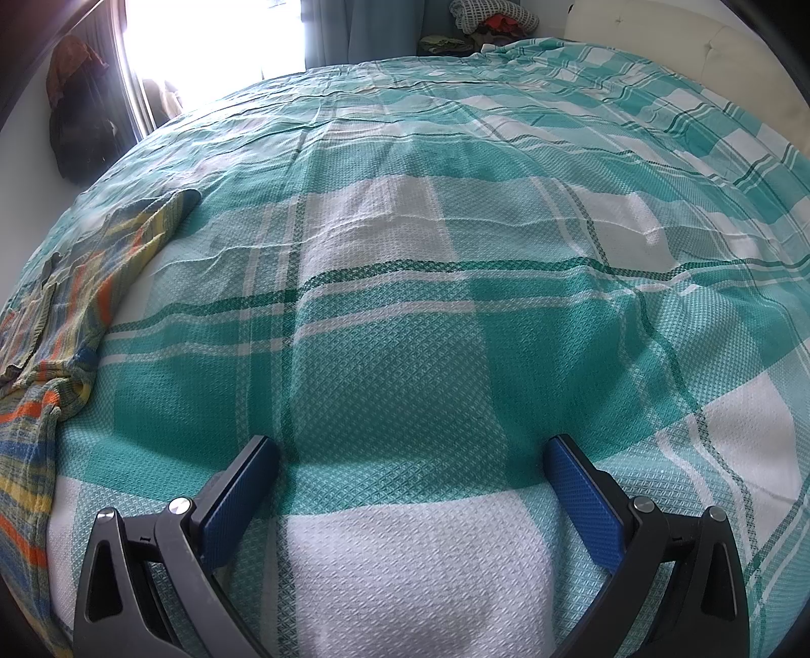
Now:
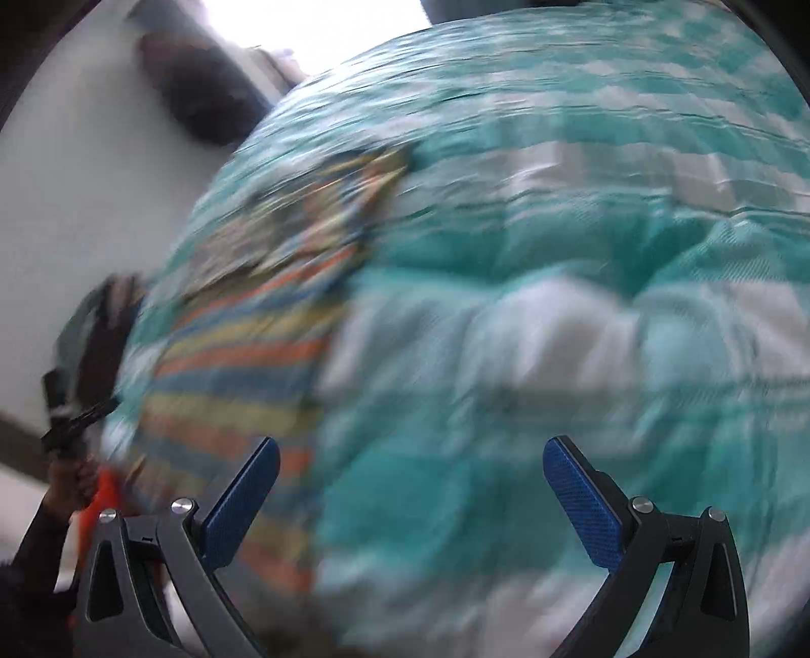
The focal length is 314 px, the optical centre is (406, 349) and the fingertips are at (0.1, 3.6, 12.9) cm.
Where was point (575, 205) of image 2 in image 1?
[421, 300]
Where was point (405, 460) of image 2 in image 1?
out of view
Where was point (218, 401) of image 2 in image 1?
out of view
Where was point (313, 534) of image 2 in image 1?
out of view
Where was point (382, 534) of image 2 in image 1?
out of view
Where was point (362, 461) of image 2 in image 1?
out of view
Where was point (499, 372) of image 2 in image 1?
out of view
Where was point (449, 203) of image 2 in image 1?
[208, 292]
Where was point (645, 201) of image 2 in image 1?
[556, 274]
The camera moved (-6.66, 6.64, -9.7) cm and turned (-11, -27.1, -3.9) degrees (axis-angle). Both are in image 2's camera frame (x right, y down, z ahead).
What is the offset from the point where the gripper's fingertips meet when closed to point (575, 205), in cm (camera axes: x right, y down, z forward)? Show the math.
Same point in image 1: (421, 300)
Lens distortion: too large to triangulate
Depth ~ 19.5 cm
Right of the camera ~ 12.9 cm
Down from the camera ~ -11.0 cm
From the fingertips = (right, down, depth) - fingertips = (12.9, -11.0, 19.5) - (0.1, 3.6, 12.9) = (12.8, -14.6, 6.6) cm
Between the fingers? no
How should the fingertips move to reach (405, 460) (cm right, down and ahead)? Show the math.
Same point in image 1: out of view, so can't triangulate
Depth ~ 16.1 cm
Right of the camera ~ -0.1 cm
Down from the camera ~ 6.0 cm
From the fingertips = (right, down, depth) - fingertips = (-0.1, 6.0, 16.1) - (0.1, 3.6, 12.9) = (-0.2, 2.4, 3.2) cm
Between the fingers? no
